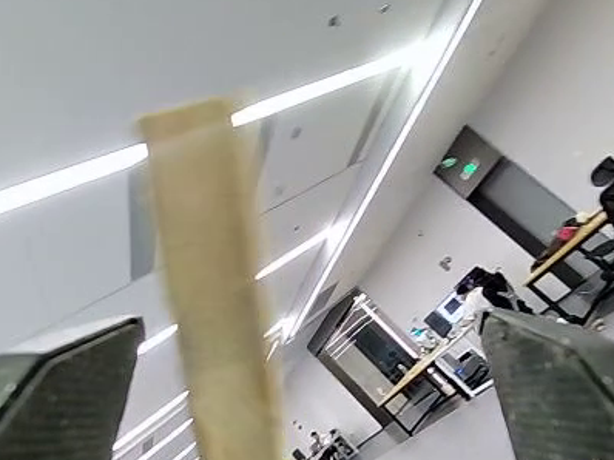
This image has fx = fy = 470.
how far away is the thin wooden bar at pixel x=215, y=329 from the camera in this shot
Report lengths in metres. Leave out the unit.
0.101
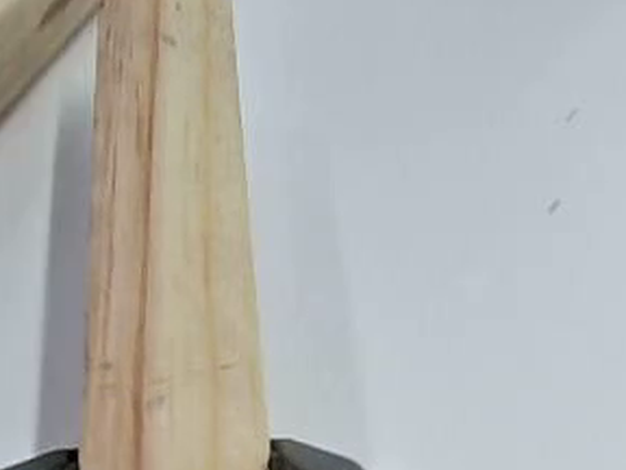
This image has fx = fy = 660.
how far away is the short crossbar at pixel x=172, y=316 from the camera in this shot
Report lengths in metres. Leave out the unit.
0.105
